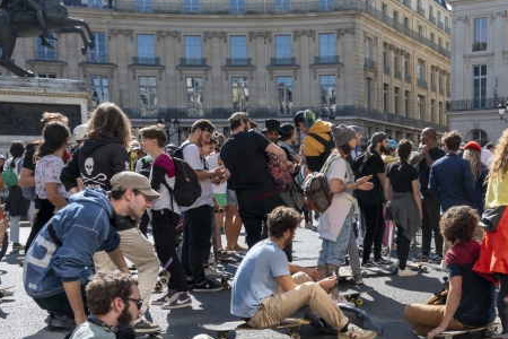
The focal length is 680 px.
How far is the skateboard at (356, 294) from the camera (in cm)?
775.8
